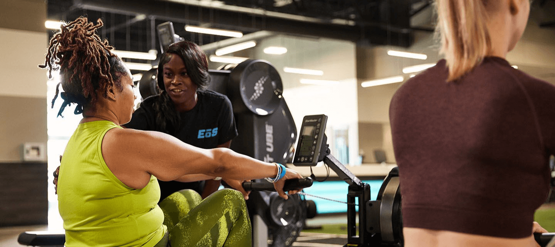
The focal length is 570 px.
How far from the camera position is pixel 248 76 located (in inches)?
130

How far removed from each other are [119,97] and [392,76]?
10616mm

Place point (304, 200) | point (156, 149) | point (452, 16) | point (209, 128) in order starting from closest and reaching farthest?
point (452, 16) < point (156, 149) < point (209, 128) < point (304, 200)

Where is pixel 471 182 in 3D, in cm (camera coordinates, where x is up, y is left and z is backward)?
(-11, -35, -101)

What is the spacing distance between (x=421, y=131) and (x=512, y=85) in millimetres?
185

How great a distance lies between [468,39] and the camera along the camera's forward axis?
101 cm

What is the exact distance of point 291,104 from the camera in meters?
10.6

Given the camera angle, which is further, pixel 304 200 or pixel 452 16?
pixel 304 200

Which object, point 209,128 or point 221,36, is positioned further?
point 221,36

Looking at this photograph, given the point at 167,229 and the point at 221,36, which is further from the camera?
the point at 221,36

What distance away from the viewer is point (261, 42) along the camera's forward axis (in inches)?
412

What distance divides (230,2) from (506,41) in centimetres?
892

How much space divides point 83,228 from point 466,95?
107cm

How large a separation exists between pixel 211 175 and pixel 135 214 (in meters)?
0.24

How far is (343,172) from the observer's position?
2.03 meters

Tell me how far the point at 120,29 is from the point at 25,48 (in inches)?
100

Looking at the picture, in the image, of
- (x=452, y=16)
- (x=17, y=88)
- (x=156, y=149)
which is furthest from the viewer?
(x=17, y=88)

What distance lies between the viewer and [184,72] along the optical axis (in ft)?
8.61

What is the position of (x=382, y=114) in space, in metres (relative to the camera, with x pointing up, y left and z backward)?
(0.19, -2.19, -11.82)

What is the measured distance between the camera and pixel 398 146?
1.14m

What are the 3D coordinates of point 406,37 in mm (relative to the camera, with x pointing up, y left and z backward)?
(1802, -2718, -11891)

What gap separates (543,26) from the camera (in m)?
11.7

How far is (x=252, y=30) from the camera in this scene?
10.2 m
